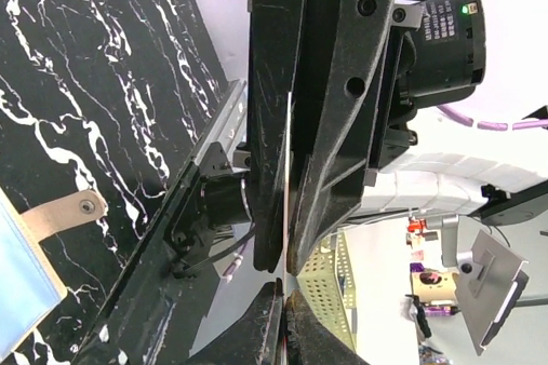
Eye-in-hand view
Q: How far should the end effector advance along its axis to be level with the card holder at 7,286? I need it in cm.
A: About 6 cm, forward only.
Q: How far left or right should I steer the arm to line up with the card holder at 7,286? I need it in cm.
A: Maybe 17 cm to the left.
